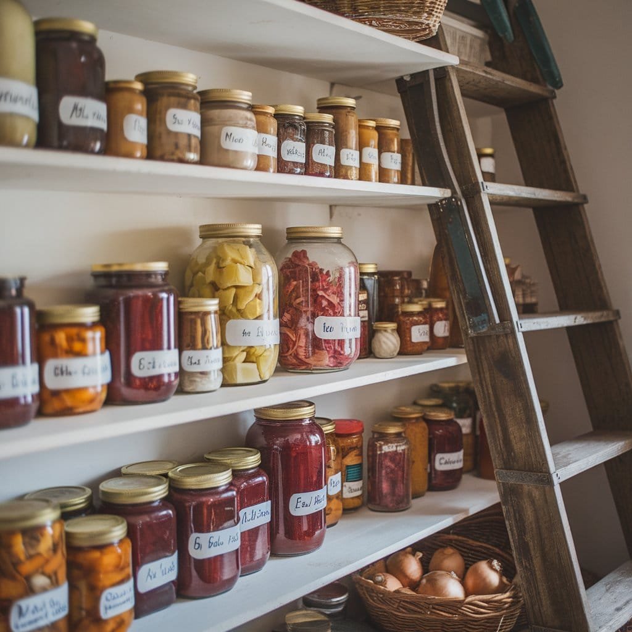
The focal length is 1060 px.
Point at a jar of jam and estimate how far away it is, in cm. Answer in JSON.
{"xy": [292, 474], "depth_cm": 154.5}
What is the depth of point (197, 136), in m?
1.35
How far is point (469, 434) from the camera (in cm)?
200.7
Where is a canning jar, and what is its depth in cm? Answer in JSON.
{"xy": [239, 297], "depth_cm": 146.5}
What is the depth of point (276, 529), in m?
1.56
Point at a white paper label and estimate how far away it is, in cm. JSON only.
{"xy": [77, 372], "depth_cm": 125.4}
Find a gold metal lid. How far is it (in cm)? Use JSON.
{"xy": [95, 530], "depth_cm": 127.8}
